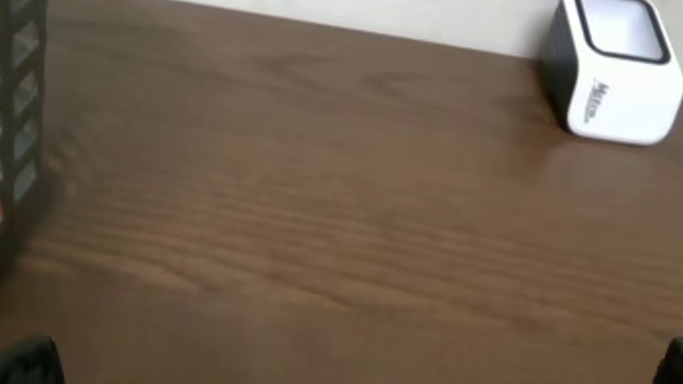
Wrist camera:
[request] Which is nearer to the camera, would you say: the spot at (152, 287) or the spot at (674, 207)?
[reply] It looks like the spot at (152, 287) is nearer.
[request] How far away from the viewer does the spot at (343, 265) sit?
[reply] Its depth is about 0.349 m.
[request] For my depth test, please say which of the spot at (313, 64) and the spot at (421, 381) is the farther object.
[reply] I think the spot at (313, 64).
[request] please estimate depth for the spot at (132, 237)
[reply] The spot at (132, 237) sits about 0.339 m away.
[request] What's the depth of the spot at (36, 247) in this frame?
[reply] Maybe 0.323 m.
